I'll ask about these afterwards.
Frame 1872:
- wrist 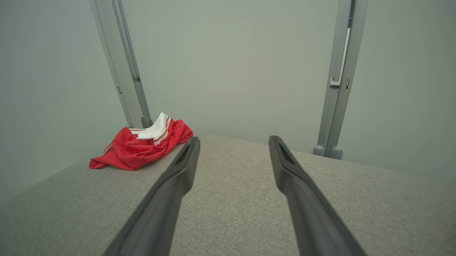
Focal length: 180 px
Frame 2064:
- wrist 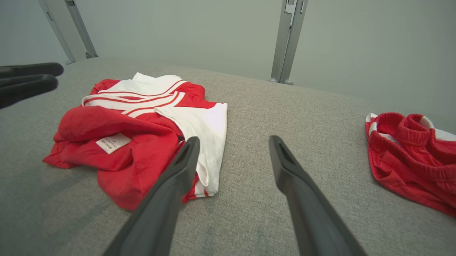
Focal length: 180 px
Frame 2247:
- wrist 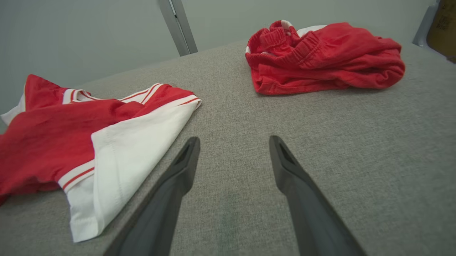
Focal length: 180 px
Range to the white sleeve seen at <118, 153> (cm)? The white sleeve seen at <118, 153> sits 16.4 centimetres from the camera.
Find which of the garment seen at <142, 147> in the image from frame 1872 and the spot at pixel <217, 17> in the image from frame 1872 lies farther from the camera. Checking the garment seen at <142, 147> in the image from frame 1872 against the spot at pixel <217, 17> in the image from frame 1872, the farther from the camera turns out to be the spot at pixel <217, 17> in the image from frame 1872.
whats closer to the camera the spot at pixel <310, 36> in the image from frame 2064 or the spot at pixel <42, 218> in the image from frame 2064 Checking the spot at pixel <310, 36> in the image from frame 2064 against the spot at pixel <42, 218> in the image from frame 2064, the one with less depth is the spot at pixel <42, 218> in the image from frame 2064.
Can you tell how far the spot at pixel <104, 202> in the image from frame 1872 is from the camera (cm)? The distance from the camera to the spot at pixel <104, 202> in the image from frame 1872 is 30.5 centimetres.
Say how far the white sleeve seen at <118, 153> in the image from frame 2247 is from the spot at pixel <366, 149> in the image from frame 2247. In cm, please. A string stretched from the white sleeve seen at <118, 153> in the image from frame 2247 to the spot at pixel <366, 149> in the image from frame 2247 would measure 21.9 centimetres.
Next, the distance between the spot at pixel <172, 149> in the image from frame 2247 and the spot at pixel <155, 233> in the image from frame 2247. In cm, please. Straight-line distance, the spot at pixel <172, 149> in the image from frame 2247 to the spot at pixel <155, 233> in the image from frame 2247: 12.4 centimetres.
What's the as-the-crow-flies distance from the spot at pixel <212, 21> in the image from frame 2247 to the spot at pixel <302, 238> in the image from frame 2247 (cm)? The distance separating the spot at pixel <212, 21> in the image from frame 2247 and the spot at pixel <302, 238> in the image from frame 2247 is roughly 63.1 centimetres.
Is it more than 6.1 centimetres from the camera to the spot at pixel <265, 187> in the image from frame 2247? yes
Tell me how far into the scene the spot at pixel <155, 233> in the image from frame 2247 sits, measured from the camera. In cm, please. Seen from the camera, the spot at pixel <155, 233> in the image from frame 2247 lies at a depth of 5.9 centimetres.
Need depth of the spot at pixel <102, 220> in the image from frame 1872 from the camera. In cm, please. From the lens, the spot at pixel <102, 220> in the image from frame 1872 is about 27.3 centimetres away.
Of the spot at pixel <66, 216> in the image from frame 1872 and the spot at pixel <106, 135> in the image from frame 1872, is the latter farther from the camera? yes
